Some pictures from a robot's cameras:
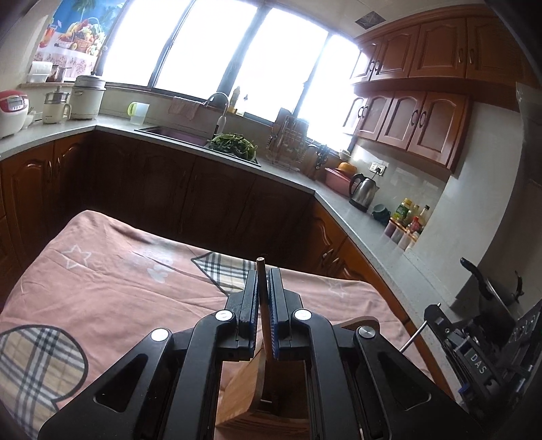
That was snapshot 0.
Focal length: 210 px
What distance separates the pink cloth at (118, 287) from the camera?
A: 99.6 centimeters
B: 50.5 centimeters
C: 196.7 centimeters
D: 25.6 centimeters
D
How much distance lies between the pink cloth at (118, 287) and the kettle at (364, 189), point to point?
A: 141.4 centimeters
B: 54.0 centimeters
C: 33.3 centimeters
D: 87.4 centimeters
A
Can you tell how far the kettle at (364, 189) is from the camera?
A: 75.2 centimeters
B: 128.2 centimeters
B
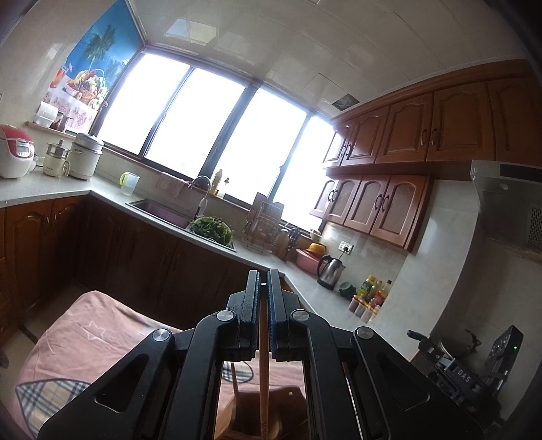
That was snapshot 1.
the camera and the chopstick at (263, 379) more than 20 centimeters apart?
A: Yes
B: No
B
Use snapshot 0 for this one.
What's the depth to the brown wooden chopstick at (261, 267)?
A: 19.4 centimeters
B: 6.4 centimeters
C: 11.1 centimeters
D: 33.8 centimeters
C
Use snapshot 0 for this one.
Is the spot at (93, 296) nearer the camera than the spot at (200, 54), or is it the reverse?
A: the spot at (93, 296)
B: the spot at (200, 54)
A
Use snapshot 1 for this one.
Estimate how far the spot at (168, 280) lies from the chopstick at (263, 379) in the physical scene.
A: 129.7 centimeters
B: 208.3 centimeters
A
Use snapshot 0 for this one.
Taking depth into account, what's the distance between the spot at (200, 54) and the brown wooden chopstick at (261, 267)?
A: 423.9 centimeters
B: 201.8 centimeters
B
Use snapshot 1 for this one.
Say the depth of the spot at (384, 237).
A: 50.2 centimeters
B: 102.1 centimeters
B
